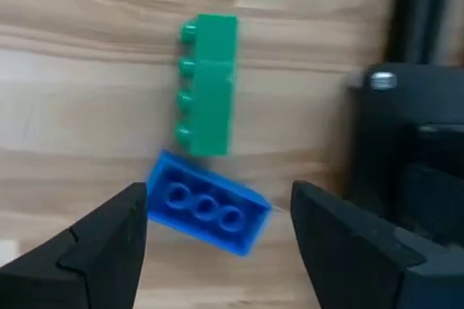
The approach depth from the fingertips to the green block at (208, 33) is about 2.7 inches.
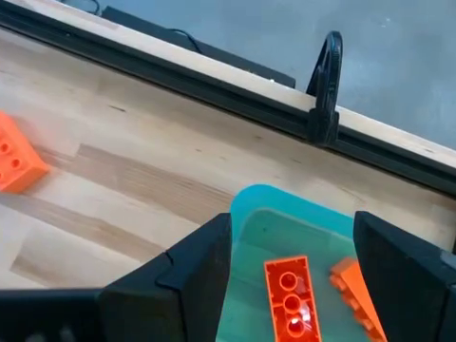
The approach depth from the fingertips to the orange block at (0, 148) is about 5.2 inches.
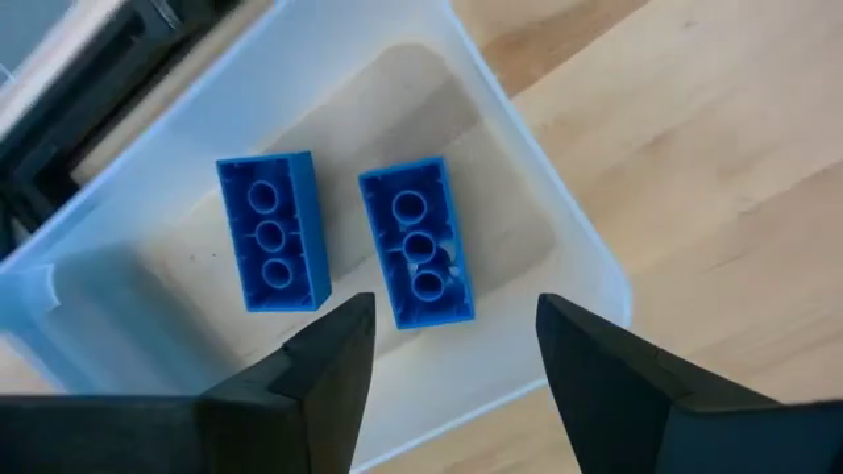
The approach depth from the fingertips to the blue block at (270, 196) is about 2.9 inches.
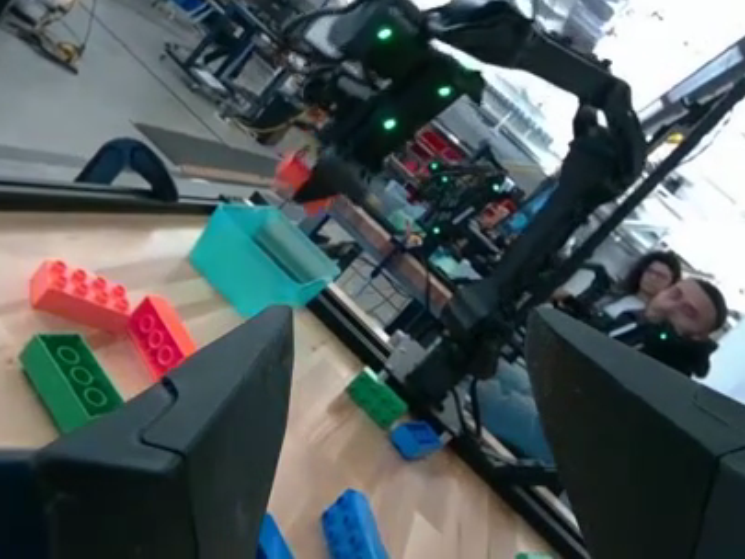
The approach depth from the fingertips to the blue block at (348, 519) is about 9.0 inches.
